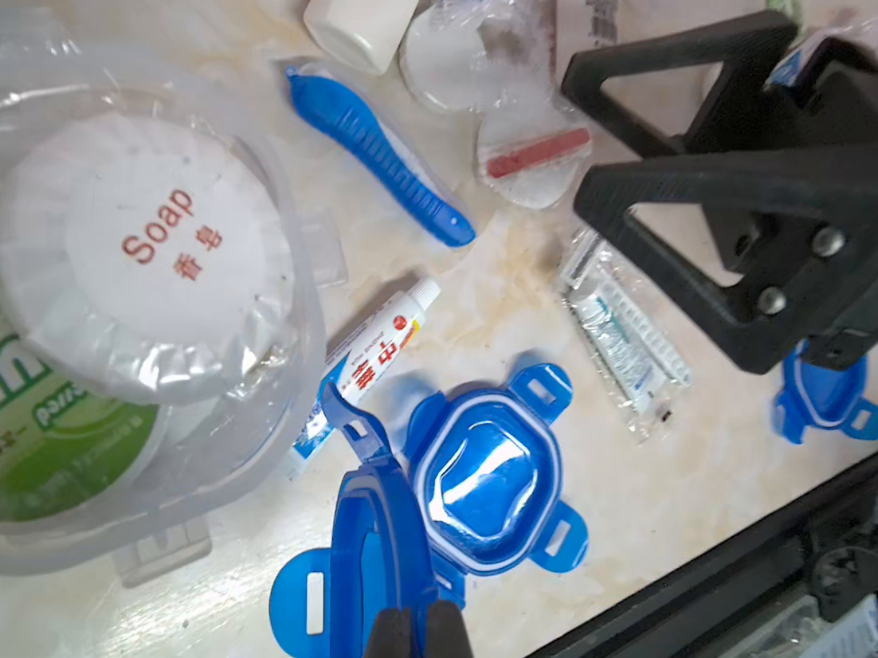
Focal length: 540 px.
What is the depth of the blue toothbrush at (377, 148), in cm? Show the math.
True size ≈ 10.8 cm
Opposite edges: (288, 68), (475, 237)
Size in pixels = √((475 - 288)² + (237 - 68)²) = 252 px
Distance from the camera = focal length · true size / size in pixels = 540 · 10.8 / 252 = 23.1 cm
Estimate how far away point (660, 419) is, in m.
0.327
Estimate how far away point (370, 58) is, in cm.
23.4
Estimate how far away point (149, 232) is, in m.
0.082
